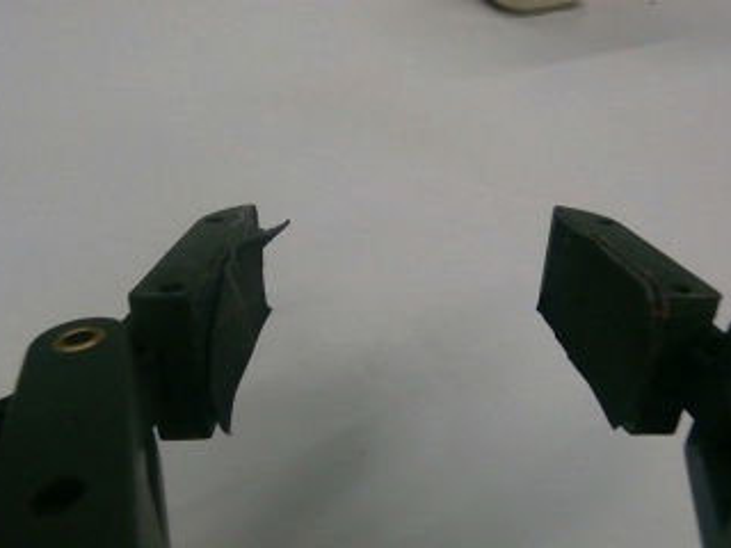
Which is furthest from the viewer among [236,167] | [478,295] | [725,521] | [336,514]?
[236,167]

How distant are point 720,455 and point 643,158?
0.634ft

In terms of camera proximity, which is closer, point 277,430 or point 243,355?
point 243,355

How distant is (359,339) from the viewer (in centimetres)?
15.2

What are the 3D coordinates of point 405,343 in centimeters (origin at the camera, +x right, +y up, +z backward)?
(1.2, -2.1, -15.3)

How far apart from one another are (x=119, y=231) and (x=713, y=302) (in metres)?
0.165

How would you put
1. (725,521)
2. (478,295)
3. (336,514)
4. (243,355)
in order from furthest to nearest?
(478,295) → (336,514) → (243,355) → (725,521)

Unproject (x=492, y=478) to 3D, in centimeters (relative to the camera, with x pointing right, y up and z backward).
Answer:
(3.4, -5.4, -13.0)

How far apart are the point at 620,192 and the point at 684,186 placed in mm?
35

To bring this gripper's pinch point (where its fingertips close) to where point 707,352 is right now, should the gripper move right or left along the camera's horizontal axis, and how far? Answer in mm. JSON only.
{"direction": "right", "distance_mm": 45}

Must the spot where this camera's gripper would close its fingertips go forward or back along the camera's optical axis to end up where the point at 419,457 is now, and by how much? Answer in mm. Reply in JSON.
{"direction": "forward", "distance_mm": 24}

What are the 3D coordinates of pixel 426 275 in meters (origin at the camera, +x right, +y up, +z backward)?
(0.021, 0.000, -0.170)

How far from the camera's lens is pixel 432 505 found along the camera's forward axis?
125 mm

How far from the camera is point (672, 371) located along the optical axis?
3.04 inches

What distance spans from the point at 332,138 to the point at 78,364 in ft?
0.522

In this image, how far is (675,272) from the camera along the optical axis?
0.080m

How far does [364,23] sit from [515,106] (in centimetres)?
9.8

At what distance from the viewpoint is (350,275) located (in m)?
0.166

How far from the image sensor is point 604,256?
0.287 feet

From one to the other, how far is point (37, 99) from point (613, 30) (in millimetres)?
316

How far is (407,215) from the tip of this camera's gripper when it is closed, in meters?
0.081

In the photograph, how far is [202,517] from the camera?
4.65 inches

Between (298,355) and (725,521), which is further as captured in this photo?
(298,355)

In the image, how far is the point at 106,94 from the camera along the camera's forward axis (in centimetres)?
21.1

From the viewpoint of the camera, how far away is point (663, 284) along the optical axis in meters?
0.076

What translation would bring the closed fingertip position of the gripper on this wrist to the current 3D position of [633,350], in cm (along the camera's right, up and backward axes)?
(3.7, -1.7, 2.7)
